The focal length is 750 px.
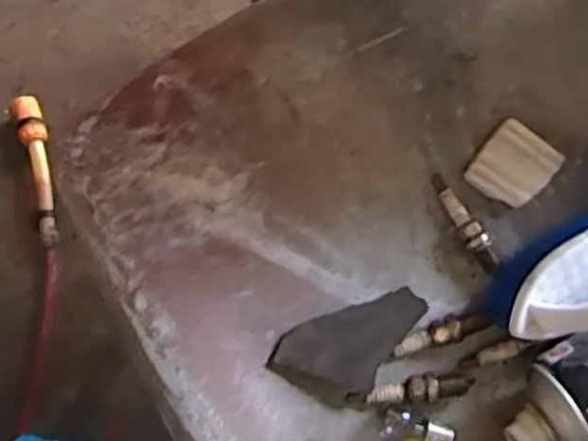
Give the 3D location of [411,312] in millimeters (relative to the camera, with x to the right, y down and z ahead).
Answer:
(71, 56, 450)

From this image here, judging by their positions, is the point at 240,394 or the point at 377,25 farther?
the point at 377,25

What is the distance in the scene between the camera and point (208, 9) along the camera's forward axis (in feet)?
3.25

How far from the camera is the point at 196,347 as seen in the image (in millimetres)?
421

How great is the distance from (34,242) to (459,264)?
0.60 metres

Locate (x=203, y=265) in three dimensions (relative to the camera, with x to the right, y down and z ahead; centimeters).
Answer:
(-5.4, 2.7, 44.3)

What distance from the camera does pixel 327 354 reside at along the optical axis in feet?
1.44

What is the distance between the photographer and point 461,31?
48.5cm

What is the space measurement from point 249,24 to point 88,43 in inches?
21.46

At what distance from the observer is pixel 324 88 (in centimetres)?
47.5

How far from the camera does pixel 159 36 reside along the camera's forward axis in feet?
3.22

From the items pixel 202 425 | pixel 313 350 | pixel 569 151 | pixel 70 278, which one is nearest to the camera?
pixel 202 425

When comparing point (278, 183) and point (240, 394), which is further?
point (278, 183)

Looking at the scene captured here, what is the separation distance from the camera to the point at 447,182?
0.47 meters

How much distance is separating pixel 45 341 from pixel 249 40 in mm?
531

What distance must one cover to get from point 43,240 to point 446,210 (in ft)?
1.91

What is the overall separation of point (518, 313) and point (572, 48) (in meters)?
0.19

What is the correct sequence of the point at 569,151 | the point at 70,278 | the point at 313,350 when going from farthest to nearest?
the point at 70,278 → the point at 569,151 → the point at 313,350

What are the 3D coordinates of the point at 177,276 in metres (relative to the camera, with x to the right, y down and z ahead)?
(-0.068, 0.032, 0.433)

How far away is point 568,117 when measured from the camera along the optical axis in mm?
483

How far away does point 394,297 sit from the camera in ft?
1.50

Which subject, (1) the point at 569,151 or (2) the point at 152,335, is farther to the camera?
(1) the point at 569,151

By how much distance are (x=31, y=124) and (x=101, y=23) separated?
165 mm
